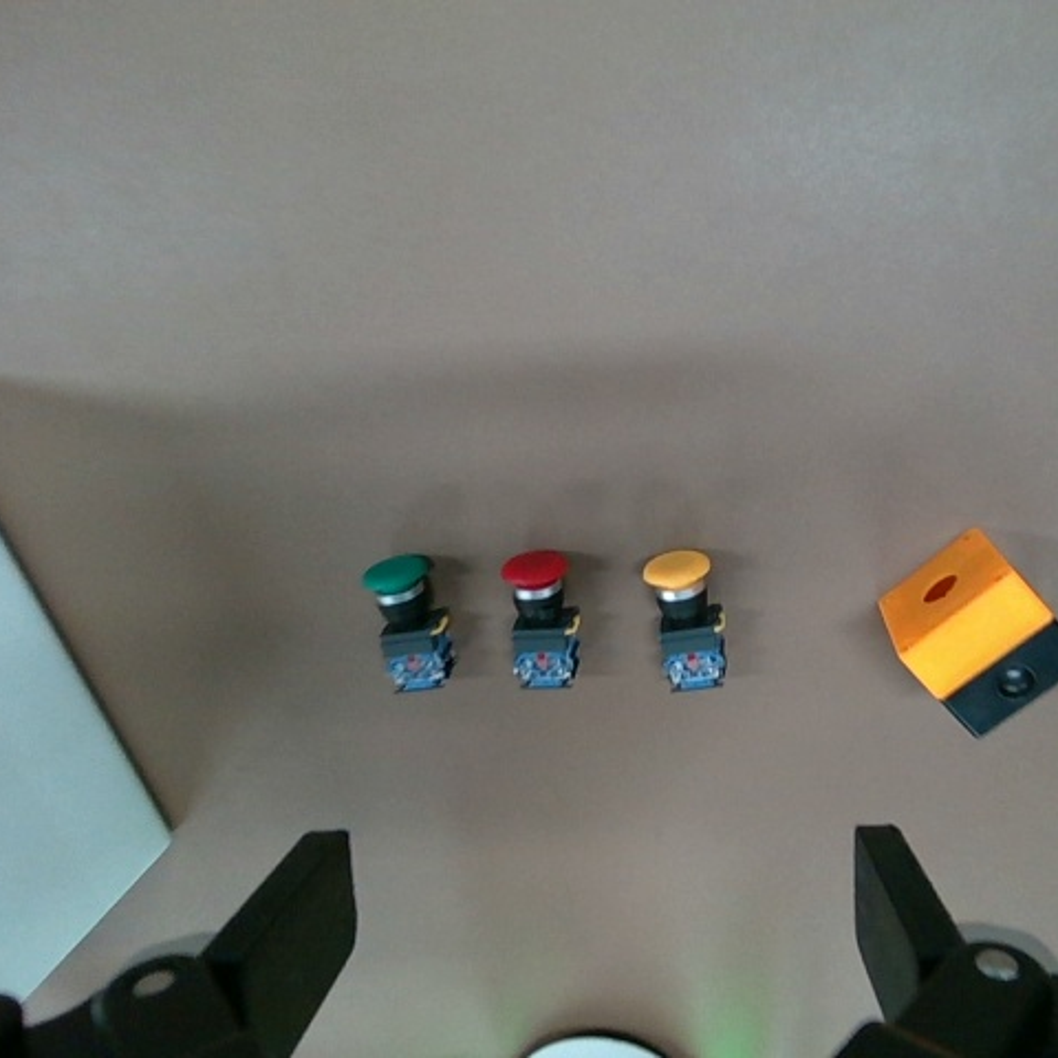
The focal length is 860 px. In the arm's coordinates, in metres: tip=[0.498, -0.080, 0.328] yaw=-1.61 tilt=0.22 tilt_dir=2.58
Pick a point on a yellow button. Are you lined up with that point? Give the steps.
Yellow button: pixel (671, 571)
Spot straight below the gripper: (699, 457)
Gap right in the image ≈ -0.014 m
Gap up in the image ≈ -0.061 m
Image right, in the arm's axes = (cos(yaw), sin(yaw)) = (cos(-1.61), sin(-1.61)) = (-0.039, -0.999)
Image up, in the arm's axes = (-sin(yaw), cos(yaw)) = (0.999, -0.039)
Move = gap right × image right + gap up × image up = -0.014 × (-0.039, -0.999) + (-0.061) × (0.999, -0.039) = (-0.060, 0.016) m
New position = tip + move = (0.498, -0.080) + (-0.060, 0.016) = (0.438, -0.064) m
Distance to move = √((-0.060)² + 0.016²) = 0.062 m
Lined up (within 0.02 m)? 0.062 ≥ 0.02, so no
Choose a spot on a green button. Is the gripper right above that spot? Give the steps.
Green button: pixel (397, 574)
Spot straight below the gripper: (699, 457)
Gap right in the image ≈ -0.175 m
Gap up in the image ≈ -0.067 m
Image right, in the arm's axes = (cos(yaw), sin(yaw)) = (cos(-1.61), sin(-1.61)) = (-0.039, -0.999)
Image up, in the arm's axes = (-sin(yaw), cos(yaw)) = (0.999, -0.039)
Move = gap right × image right + gap up × image up = -0.175 × (-0.039, -0.999) + (-0.067) × (0.999, -0.039) = (-0.060, 0.177) m
New position = tip + move = (0.498, -0.080) + (-0.060, 0.177) = (0.438, 0.097) m
Distance to move = √((-0.060)² + 0.177²) = 0.187 m
Lined up (within 0.02 m)? 0.187 ≥ 0.02, so no
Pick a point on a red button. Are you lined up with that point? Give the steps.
Red button: pixel (530, 571)
Spot straight below the gripper: (699, 457)
Gap right in the image ≈ -0.096 m
Gap up in the image ≈ -0.063 m
Image right, in the arm's axes = (cos(yaw), sin(yaw)) = (cos(-1.61), sin(-1.61)) = (-0.039, -0.999)
Image up, in the arm's axes = (-sin(yaw), cos(yaw)) = (0.999, -0.039)
Move = gap right × image right + gap up × image up = -0.096 × (-0.039, -0.999) + (-0.063) × (0.999, -0.039) = (-0.059, 0.098) m
New position = tip + move = (0.498, -0.080) + (-0.059, 0.098) = (0.439, 0.018) m
Distance to move = √((-0.059)² + 0.098²) = 0.114 m
Lined up (within 0.02 m)? 0.114 ≥ 0.02, so no
